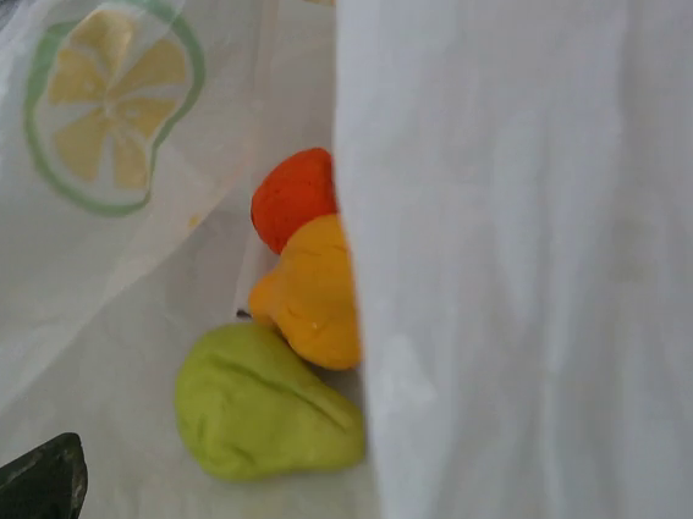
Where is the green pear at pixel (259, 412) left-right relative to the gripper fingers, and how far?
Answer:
2.2 centimetres left.
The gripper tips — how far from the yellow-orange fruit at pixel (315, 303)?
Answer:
10.7 centimetres.
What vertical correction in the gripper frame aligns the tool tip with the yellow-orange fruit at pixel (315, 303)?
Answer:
2.1 centimetres down.
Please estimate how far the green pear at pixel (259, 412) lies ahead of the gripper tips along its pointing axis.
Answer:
7.9 centimetres.
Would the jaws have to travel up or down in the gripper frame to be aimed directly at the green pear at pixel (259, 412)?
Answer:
Down.
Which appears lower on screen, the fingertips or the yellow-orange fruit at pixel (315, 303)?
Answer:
The fingertips.
